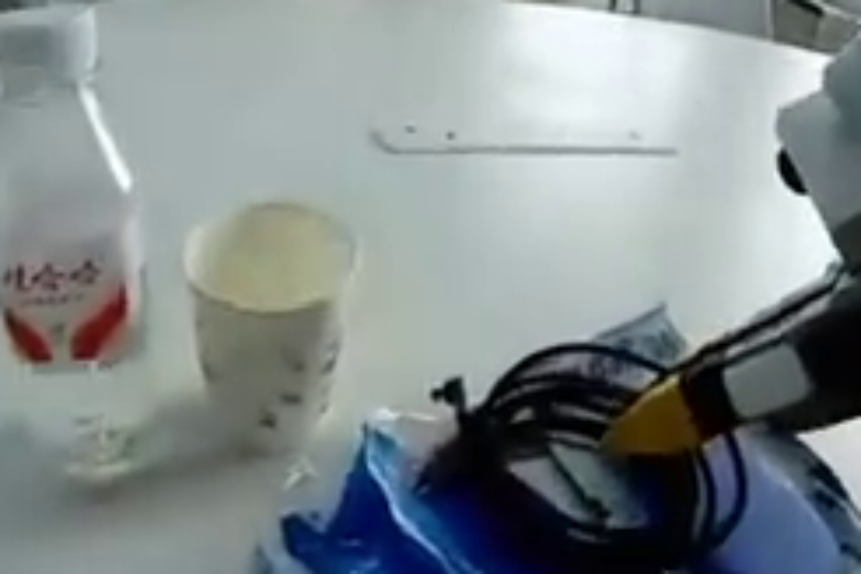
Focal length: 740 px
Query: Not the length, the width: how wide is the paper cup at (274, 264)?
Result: I'd say 51 millimeters.
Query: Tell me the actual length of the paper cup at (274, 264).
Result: Roughly 100 millimeters.
